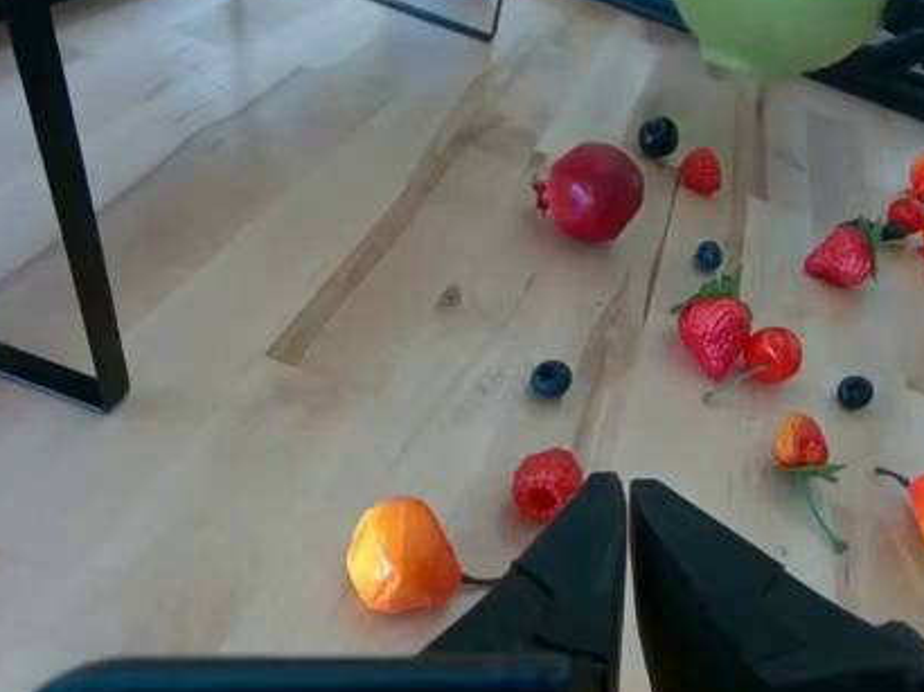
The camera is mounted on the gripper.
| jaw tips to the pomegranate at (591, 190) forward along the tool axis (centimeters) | 27.4 |
